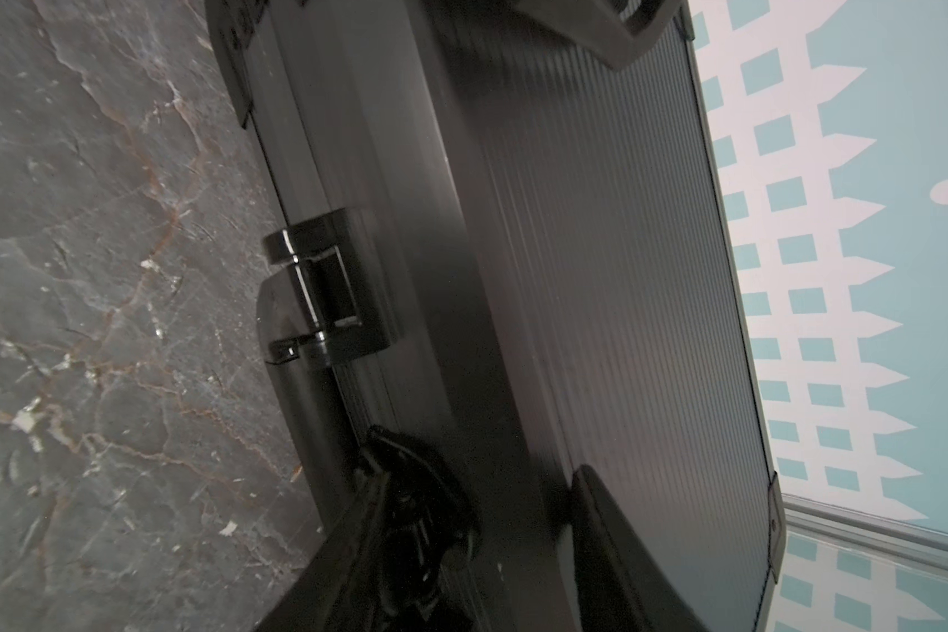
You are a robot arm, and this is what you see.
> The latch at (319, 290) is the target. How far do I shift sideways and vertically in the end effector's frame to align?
40 mm to the left, then 45 mm up
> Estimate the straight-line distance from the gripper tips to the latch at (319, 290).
64 mm
